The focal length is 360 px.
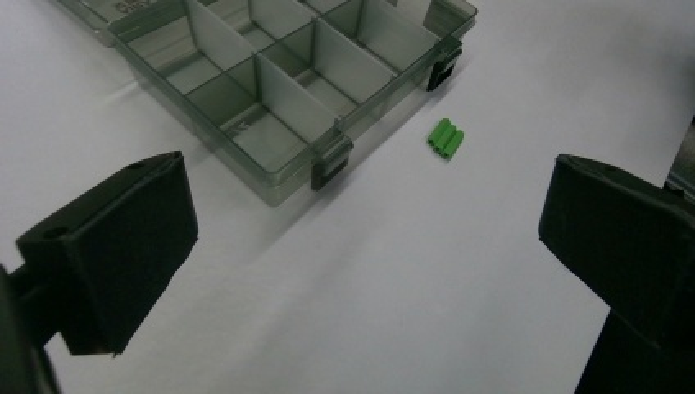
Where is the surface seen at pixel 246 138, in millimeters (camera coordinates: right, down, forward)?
(-61, -36, 217)

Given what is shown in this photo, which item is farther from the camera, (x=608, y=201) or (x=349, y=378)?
(x=349, y=378)

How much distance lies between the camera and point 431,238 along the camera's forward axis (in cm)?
20.5

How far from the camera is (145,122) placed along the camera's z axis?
0.695 ft

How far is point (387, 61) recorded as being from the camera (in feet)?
0.868

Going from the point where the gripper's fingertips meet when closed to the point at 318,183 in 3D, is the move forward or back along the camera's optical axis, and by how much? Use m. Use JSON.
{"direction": "forward", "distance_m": 0.087}

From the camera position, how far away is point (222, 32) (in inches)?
8.15

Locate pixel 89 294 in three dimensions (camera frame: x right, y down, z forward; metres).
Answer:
(-0.042, 0.016, 0.057)

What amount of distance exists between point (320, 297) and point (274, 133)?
104mm

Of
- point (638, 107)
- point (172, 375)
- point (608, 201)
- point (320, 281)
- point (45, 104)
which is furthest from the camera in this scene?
point (638, 107)

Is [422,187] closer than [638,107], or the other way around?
[422,187]

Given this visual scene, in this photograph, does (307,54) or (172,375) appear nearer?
(172,375)

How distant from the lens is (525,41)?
12.18 inches

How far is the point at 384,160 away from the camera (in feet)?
0.739

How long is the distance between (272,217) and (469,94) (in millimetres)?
174

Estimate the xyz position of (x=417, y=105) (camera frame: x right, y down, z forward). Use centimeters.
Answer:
(4.9, -6.5, 25.2)

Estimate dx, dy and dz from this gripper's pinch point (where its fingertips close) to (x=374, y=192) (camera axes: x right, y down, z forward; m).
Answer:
(0.011, 0.002, 0.105)

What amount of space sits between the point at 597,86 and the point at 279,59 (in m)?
0.265

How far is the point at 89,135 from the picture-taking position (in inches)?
7.95

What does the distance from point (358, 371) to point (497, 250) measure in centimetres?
10.6

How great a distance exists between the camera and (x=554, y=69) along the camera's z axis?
0.297 metres

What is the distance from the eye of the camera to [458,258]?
0.662 ft

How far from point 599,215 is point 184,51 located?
25.6 cm

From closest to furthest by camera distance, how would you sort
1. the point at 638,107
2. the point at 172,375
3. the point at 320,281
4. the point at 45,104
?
the point at 172,375 < the point at 320,281 < the point at 45,104 < the point at 638,107

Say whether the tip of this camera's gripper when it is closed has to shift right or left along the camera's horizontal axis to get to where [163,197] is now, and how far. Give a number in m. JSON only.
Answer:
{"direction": "left", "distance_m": 0.045}

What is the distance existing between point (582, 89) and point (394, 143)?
0.183 metres

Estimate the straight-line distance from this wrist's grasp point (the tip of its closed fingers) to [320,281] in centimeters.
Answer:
9.2
